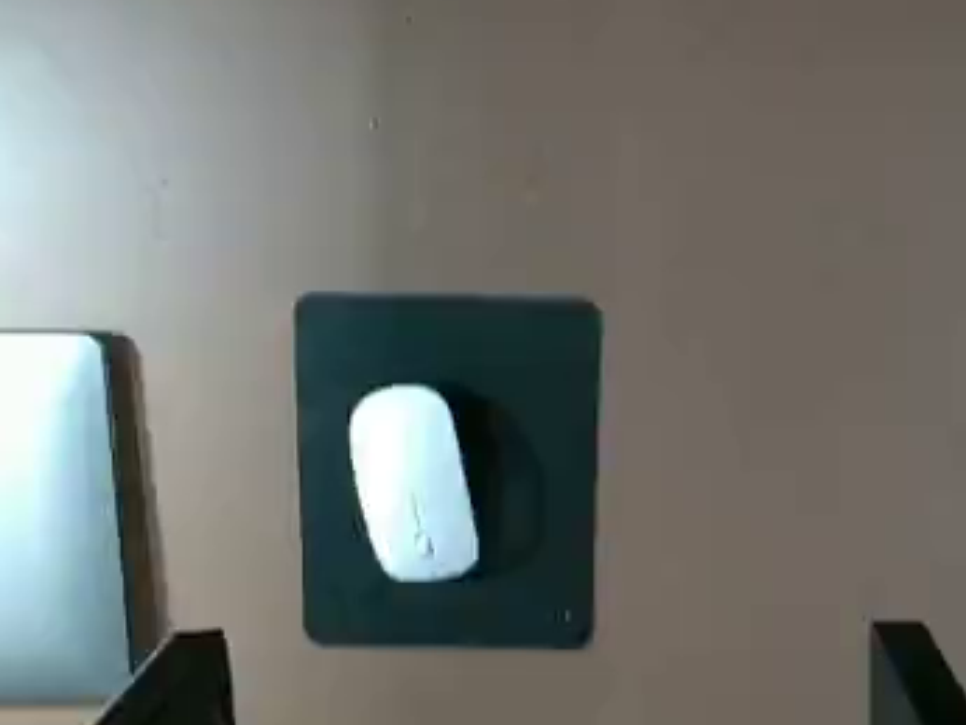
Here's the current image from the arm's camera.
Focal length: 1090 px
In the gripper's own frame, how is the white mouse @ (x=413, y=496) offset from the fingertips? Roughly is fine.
Move the gripper 10cm to the left, 12cm down and 40cm forward.
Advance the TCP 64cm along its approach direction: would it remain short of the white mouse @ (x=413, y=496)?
no
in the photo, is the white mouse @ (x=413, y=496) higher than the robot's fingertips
Yes.
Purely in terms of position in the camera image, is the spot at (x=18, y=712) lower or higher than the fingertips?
The spot at (x=18, y=712) is lower in the camera image.
